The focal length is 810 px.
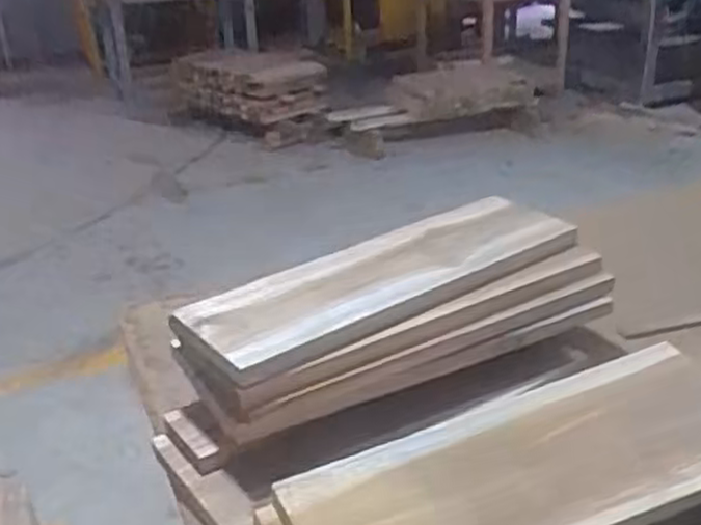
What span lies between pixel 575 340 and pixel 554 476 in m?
0.277

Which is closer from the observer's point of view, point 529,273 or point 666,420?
point 666,420

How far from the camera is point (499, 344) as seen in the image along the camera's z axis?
98.3 centimetres

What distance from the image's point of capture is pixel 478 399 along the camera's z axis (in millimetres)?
962

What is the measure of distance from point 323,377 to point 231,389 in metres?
0.098

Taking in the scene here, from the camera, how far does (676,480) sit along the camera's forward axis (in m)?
0.769

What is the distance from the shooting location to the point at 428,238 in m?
1.064

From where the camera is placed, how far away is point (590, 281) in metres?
1.042

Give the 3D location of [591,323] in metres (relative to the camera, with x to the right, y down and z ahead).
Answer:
(0.314, 0.079, 1.042)

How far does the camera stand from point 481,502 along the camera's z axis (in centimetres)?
76.3

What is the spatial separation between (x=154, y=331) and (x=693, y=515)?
75.6cm

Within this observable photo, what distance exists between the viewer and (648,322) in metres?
1.092

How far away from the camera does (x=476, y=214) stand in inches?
44.82

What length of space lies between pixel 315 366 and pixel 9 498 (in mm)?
742

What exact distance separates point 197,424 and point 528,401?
1.256ft

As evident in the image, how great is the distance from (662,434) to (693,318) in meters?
0.333

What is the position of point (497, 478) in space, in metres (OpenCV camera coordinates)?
(0.147, 0.215, 0.793)

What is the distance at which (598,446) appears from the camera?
2.744 feet

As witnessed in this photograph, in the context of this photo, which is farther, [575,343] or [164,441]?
[575,343]

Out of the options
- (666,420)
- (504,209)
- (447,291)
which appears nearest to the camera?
(666,420)

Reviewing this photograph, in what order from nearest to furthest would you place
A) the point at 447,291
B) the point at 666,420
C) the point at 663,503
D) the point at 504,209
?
the point at 663,503
the point at 666,420
the point at 447,291
the point at 504,209

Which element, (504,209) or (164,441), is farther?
(504,209)

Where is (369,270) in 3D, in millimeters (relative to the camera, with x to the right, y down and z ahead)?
(23, 10, 1002)
